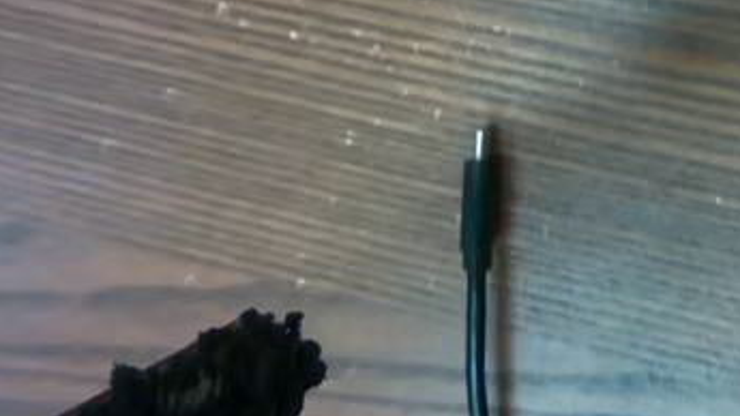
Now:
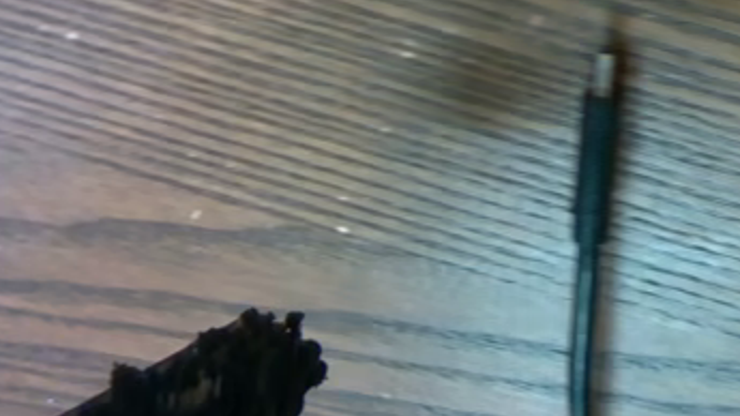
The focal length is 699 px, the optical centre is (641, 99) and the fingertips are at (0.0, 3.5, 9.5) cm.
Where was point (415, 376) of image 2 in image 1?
[357, 407]
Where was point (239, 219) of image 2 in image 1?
[223, 279]
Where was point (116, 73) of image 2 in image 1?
[138, 169]
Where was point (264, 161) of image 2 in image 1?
[244, 231]
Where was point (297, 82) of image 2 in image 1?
[269, 167]
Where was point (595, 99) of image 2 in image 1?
[474, 163]
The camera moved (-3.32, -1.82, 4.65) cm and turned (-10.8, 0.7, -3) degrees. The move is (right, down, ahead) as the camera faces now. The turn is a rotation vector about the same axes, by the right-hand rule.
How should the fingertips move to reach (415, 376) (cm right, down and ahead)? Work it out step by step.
In image 1: (357, 407)
Lens distortion: small
Corrected for the turn = (357, 407) rotated by (10.8, -0.7, 3) degrees = (353, 247)
Parallax in y = 247 - 376 = -129 px
Pixels from centre = 247 - 99 = 148 px
Depth = (focal length · move down - pixels from centre · move ahead) / parallax = (699 · (-1.82) - 148 · 4.65) / (-129) = (-1272.18 - 688.2) / (-129) = -1960.38 / (-129) = 15.2 cm
Right of the camera = (x - centre x) · depth / focal length = (415 - 641) · 15.2 / 699 = -4.9 cm
Down from the camera = (y - centre y) · depth / focal length = (376 - 99) · 15.2 / 699 = 6.0 cm
From the fingertips = (right, down, depth) - fingertips = (-4.9, 6.0, 15.2) - (0.0, 3.5, 9.5) = (-4.9, 2.5, 5.7) cm
Would the fingertips close on that exact spot? no
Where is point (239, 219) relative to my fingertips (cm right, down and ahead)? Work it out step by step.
In image 1: (223, 279)
Lens distortion: small
Corrected for the turn = (223, 279) rotated by (10.8, -0.7, 3) degrees = (218, 123)
Parallax in y = 123 - 219 = -96 px
Pixels from centre = 123 - 99 = 24 px
Depth = (focal length · move down - pixels from centre · move ahead) / parallax = (699 · (-1.82) - 24 · 4.65) / (-96) = (-1272.18 - 111.6) / (-96) = -1383.78 / (-96) = 14.4 cm
Right of the camera = (x - centre x) · depth / focal length = (239 - 641) · 14.4 / 699 = -8.3 cm
Down from the camera = (y - centre y) · depth / focal length = (219 - 99) · 14.4 / 699 = 2.5 cm
From the fingertips = (right, down, depth) - fingertips = (-8.3, 2.5, 14.4) - (0.0, 3.5, 9.5) = (-8.3, -1.0, 4.9) cm
Would the fingertips close on that exact spot? no
